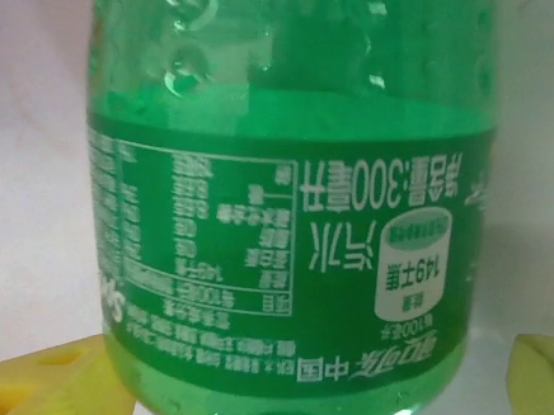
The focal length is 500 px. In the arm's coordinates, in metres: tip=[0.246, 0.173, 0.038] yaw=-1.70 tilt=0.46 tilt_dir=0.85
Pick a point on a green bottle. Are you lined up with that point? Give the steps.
Green bottle: at (294, 196)
Going straight down, the gripper lands at: (323, 361)
Error right in the picture ≈ 0.006 m, after correcting for the viewing angle (in raw pixels, the point is left of the landing spot)
Error up in the picture ≈ 0.039 m
Picture right, in the arm's axes = (cos(yaw), sin(yaw)) = (cos(-1.70), sin(-1.70)) = (-0.129, -0.992)
Picture up, in the arm's axes = (-sin(yaw), cos(yaw)) = (0.992, -0.129)
Move = error right × picture right + error up × picture up = 0.006 × (-0.129, -0.992) + 0.039 × (0.992, -0.129) = (0.038, -0.011) m
New position = tip + move = (0.246, 0.173) + (0.038, -0.011) = (0.284, 0.162) m
Distance to move = √(0.038² + (-0.011)²) = 0.040 m
Lined up (within 0.02 m)? 0.040 ≥ 0.02, so no
